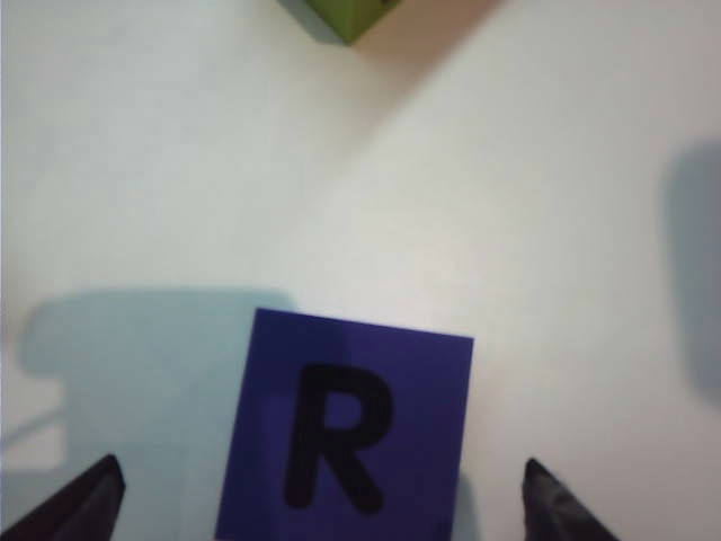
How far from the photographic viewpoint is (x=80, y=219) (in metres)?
0.16

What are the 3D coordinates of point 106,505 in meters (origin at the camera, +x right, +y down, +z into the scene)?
(-0.043, 0.038, 0.084)

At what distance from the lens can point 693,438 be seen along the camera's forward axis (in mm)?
170

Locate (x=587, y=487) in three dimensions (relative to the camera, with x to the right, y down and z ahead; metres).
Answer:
(0.070, 0.070, 0.166)

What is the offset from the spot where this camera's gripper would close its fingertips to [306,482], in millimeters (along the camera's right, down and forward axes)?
(-5, 9, 18)

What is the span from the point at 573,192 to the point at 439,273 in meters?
0.06

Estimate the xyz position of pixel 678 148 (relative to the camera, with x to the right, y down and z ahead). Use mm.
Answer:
(108, -43, 181)

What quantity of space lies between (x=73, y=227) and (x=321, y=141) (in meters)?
0.08

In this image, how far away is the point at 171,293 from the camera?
16.3 centimetres

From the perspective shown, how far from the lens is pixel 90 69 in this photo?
0.554ft

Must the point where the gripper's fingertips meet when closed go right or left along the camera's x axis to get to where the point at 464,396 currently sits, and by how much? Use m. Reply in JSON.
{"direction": "right", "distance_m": 0.031}

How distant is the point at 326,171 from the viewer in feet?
0.56

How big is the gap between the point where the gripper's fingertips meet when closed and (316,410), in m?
0.02

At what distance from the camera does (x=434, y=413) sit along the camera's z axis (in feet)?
0.38

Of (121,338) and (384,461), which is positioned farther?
(121,338)

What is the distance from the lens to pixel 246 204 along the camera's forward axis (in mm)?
168

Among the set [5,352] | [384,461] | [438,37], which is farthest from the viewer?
[438,37]

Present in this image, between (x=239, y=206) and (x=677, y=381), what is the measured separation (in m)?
0.16

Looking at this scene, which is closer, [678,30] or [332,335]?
[332,335]

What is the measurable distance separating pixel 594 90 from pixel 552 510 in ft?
0.49

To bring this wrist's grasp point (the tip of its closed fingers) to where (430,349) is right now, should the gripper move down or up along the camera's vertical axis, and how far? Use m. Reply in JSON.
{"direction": "up", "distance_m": 0.020}

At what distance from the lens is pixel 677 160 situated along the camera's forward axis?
0.18 meters

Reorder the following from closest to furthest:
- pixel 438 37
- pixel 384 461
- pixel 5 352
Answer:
1. pixel 384 461
2. pixel 5 352
3. pixel 438 37

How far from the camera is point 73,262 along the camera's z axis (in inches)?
6.38

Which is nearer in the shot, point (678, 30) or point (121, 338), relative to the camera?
point (121, 338)

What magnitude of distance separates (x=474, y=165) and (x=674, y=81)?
0.262 ft
